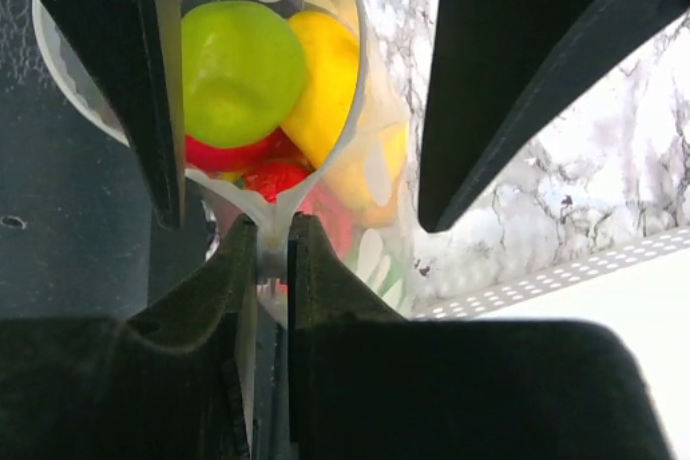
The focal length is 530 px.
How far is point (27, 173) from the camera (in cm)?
49.1
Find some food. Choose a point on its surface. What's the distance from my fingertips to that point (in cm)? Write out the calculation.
Where the fingertips would meet: pixel (285, 225), depth ≈ 14.9 cm
Food: pixel (244, 55), depth ≈ 23.6 cm
Forward = object depth - fingertip depth = 23.6 - 14.9 = 8.7 cm
Right of the fingertips ≈ -2.2 cm
Down from the fingertips ≈ -6.5 cm
Total distance = √(forward² + right² + down²) = √(8.7² + (-2.2)² + (-6.5)²) = 11.1 cm
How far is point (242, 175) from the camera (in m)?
0.274
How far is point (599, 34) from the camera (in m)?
0.082
